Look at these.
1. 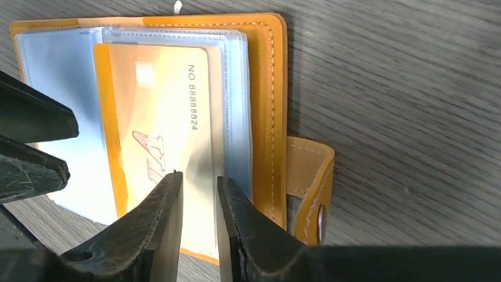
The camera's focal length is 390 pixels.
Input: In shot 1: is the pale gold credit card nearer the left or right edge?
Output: left
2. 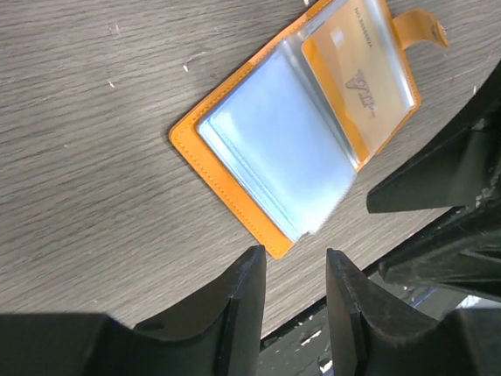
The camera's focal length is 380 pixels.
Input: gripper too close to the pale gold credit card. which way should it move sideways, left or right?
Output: left
